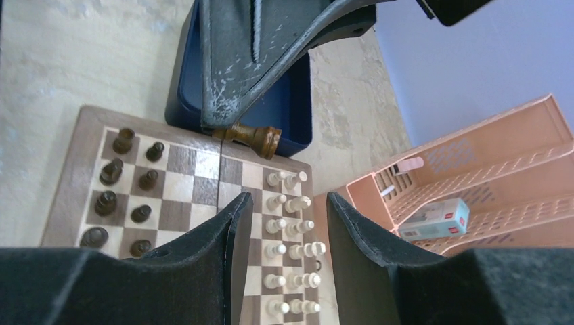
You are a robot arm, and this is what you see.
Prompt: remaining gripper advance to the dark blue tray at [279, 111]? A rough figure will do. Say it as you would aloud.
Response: two hundred seventy-eight millimetres

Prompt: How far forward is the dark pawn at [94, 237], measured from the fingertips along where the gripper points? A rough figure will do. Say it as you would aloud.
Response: twenty-three millimetres

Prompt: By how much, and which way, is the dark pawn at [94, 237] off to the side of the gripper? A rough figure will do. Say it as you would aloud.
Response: left by one hundred sixty-one millimetres

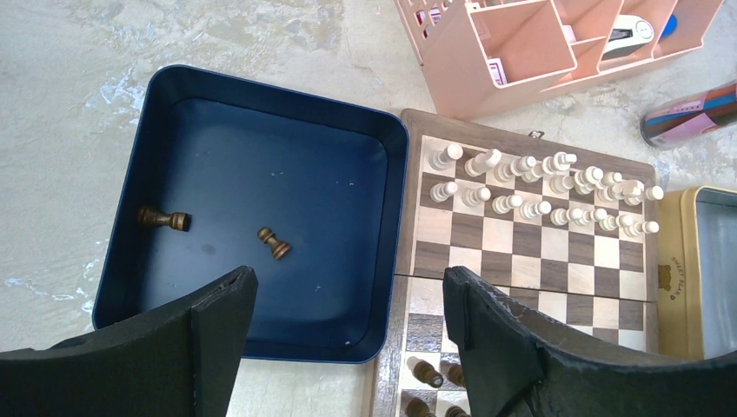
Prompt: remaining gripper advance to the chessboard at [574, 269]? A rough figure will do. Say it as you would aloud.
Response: one hundred thirteen millimetres

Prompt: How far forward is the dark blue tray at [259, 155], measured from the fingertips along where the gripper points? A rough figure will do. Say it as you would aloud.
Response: one hundred fifty-nine millimetres

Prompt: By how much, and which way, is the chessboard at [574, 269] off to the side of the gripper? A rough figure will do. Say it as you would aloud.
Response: right by one hundred ninety-five millimetres

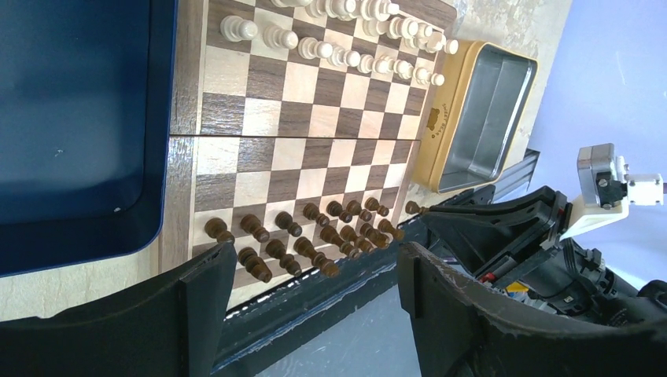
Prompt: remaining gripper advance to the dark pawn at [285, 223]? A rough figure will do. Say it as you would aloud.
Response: one hundred one millimetres

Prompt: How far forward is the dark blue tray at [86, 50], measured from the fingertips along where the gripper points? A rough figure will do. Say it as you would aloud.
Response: one hundred eight millimetres

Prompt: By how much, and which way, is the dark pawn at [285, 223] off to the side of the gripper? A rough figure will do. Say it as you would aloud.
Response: left by thirty-nine millimetres

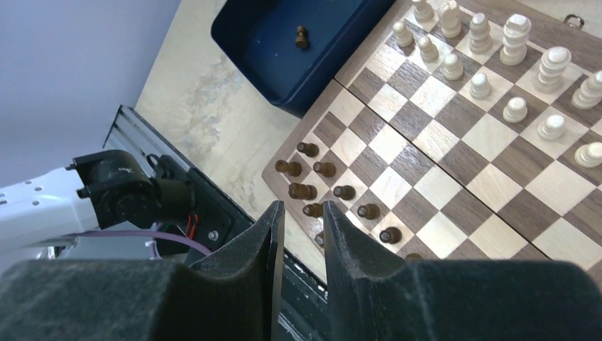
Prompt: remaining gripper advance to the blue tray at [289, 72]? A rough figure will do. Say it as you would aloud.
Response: two hundred seventy-three millimetres

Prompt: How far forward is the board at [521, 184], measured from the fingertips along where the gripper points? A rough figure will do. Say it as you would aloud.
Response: sixty-two millimetres

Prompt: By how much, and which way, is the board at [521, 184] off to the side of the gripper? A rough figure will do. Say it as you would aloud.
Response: right by one hundred sixty-nine millimetres

